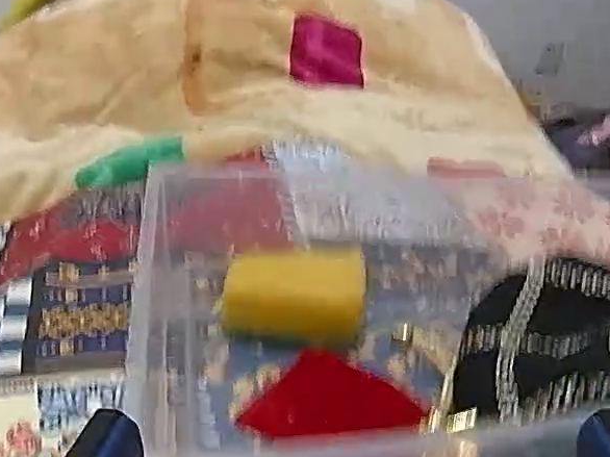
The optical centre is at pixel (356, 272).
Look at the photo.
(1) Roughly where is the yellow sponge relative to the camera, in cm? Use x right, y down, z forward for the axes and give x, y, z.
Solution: (-3.0, 2.0, 28.4)
